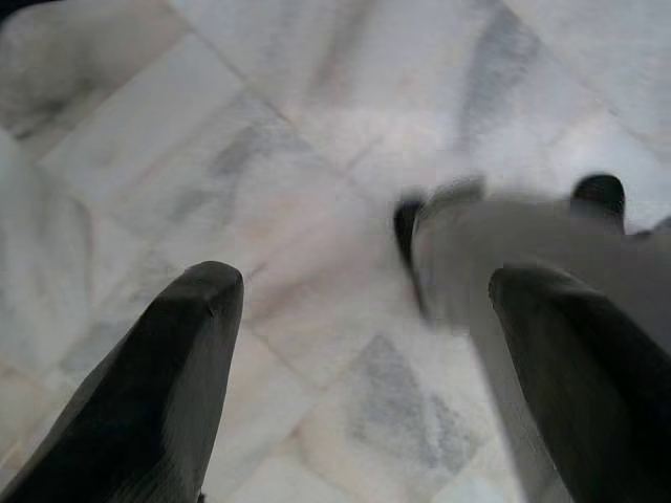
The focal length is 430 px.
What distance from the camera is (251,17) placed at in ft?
1.929

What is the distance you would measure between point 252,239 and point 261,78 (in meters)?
0.233

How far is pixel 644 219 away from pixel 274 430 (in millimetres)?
632

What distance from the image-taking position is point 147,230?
64.0cm

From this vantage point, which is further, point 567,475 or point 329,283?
point 329,283

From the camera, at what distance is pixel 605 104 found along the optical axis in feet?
1.904

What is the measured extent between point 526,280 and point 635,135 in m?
0.638

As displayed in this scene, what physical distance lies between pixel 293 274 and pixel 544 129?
1.363 ft

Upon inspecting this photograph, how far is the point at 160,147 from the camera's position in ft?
2.039

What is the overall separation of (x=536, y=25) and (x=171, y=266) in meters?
0.627

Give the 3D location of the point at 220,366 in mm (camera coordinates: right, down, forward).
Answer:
(-23, 22, 81)

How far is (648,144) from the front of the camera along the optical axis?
0.582 meters

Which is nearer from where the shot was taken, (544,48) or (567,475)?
(567,475)

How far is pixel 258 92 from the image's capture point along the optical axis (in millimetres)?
603

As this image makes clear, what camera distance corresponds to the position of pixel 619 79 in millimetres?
575

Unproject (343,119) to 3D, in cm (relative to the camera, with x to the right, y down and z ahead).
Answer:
(0.2, -18.7, 60.1)

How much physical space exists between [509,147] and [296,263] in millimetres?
349

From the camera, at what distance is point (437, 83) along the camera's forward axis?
1.926 feet

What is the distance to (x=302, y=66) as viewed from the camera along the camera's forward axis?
1.947 ft

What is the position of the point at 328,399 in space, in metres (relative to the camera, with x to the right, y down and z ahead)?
(-0.021, 0.233, 0.660)
